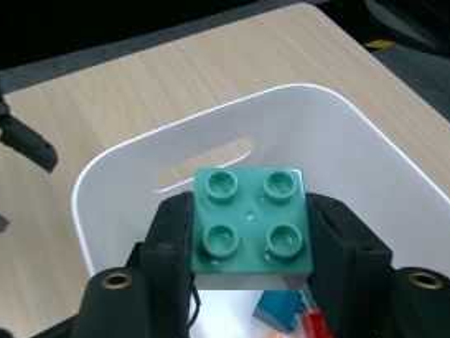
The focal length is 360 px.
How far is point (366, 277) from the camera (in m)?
0.072
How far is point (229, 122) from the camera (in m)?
0.235
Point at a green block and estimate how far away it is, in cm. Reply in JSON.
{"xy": [249, 251], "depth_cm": 9.2}
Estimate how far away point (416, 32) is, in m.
1.539
